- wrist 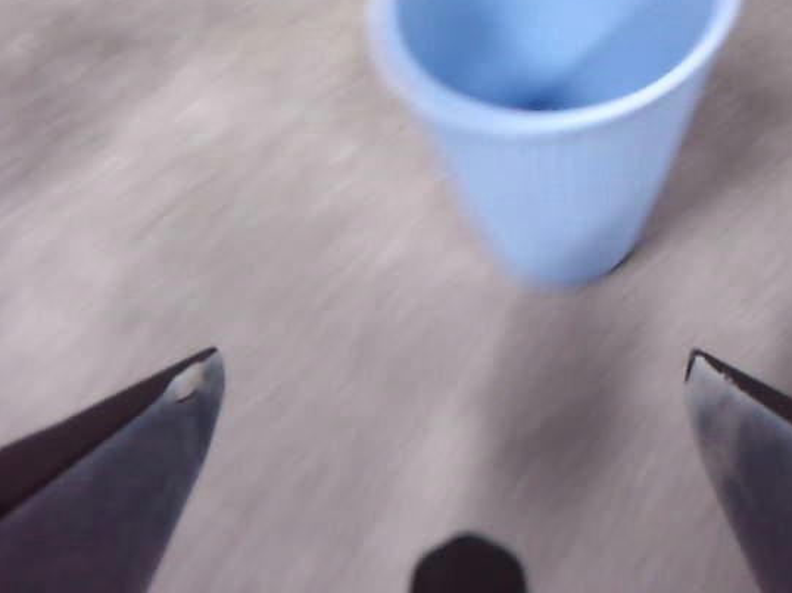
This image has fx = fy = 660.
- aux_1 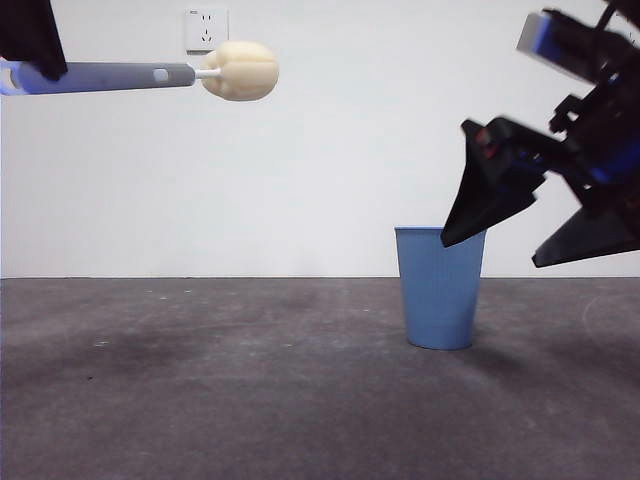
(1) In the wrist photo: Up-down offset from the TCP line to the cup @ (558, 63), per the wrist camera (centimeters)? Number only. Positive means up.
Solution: 4.7
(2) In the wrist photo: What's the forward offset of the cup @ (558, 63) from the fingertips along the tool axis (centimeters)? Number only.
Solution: 11.1
